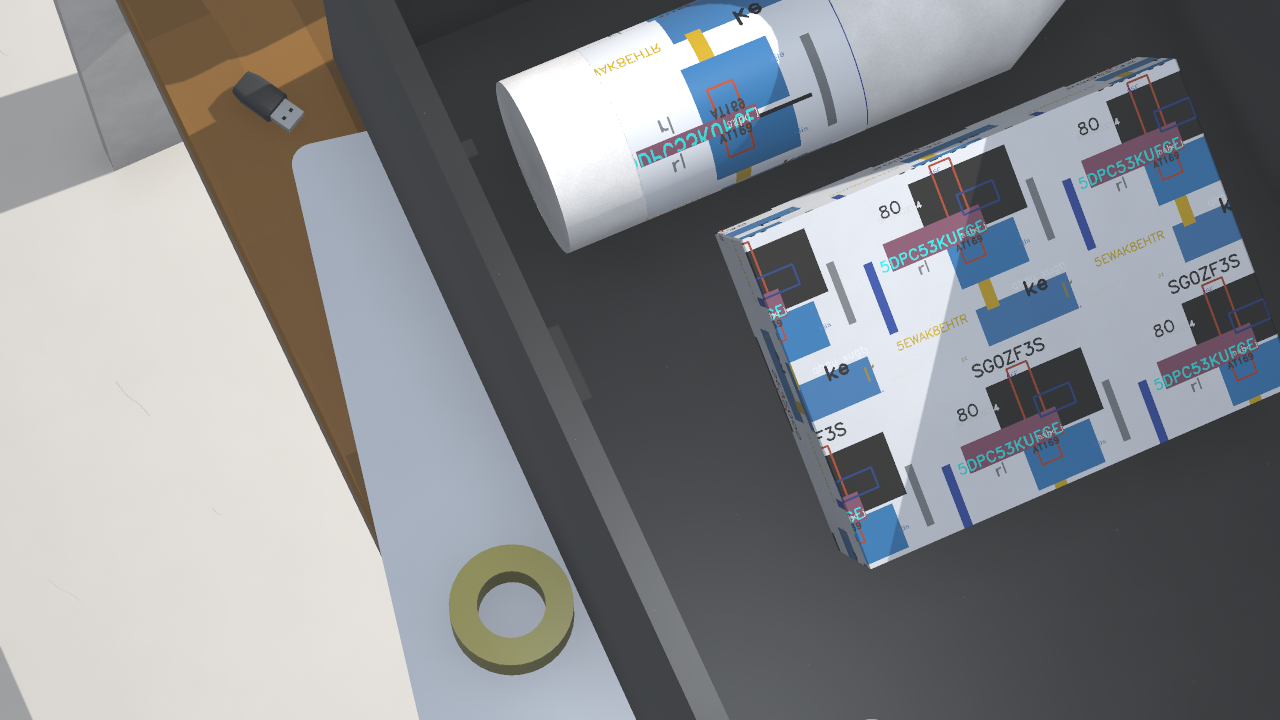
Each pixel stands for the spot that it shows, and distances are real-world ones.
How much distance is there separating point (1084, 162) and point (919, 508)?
175 millimetres

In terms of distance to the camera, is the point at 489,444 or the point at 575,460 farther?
the point at 489,444

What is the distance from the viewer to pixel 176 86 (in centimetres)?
188.2

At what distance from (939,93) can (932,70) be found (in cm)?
2.1

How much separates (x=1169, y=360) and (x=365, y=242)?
0.392m

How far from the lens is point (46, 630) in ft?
8.016

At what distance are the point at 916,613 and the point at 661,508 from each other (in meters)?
0.130

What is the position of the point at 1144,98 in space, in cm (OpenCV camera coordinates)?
(23.0, -11.9, 174.9)

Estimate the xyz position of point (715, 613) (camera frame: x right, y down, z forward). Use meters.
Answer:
(0.035, 0.119, 1.793)

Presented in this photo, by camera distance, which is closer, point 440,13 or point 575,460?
point 575,460

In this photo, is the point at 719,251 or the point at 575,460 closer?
the point at 575,460

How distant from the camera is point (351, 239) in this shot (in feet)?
6.086

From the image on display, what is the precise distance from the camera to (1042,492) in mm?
1756

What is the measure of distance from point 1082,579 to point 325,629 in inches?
30.19

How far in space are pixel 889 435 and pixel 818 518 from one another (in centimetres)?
8.4

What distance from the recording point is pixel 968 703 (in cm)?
177.9

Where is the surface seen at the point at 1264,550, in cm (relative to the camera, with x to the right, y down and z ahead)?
(29.4, 9.0, 180.4)

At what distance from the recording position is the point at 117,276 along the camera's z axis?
2522 mm

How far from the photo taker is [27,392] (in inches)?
98.23

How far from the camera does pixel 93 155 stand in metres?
2.549

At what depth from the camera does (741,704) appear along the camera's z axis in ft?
5.835
